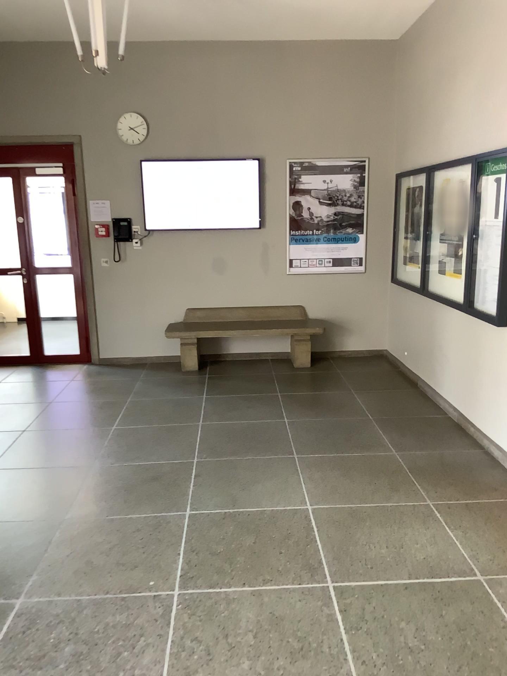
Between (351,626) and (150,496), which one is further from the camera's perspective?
(150,496)

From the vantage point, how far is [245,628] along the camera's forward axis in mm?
2271

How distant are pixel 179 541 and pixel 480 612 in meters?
1.43

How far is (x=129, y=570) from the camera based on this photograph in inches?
105

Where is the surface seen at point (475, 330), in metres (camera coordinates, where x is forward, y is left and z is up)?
(4.11, -1.62, 0.00)

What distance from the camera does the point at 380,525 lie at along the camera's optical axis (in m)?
2.98

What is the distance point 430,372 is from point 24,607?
361cm

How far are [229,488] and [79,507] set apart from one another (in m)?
0.88

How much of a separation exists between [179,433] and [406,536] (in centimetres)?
196

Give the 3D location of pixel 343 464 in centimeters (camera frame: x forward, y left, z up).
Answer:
(369, -59, -88)

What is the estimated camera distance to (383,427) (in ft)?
14.1

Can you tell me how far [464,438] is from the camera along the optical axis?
4098 mm

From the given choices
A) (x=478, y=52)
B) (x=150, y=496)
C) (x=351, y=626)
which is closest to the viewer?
(x=351, y=626)

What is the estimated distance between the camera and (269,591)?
248cm

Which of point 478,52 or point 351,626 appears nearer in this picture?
point 351,626

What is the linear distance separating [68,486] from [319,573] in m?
1.71

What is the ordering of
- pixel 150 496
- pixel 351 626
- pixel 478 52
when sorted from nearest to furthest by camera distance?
1. pixel 351 626
2. pixel 150 496
3. pixel 478 52

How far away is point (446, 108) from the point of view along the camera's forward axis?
4426 millimetres

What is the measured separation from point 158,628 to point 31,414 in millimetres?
2912

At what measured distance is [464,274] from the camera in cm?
423

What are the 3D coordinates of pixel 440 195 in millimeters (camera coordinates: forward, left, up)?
(4535, -1513, 1085)

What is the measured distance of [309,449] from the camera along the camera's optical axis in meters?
3.95
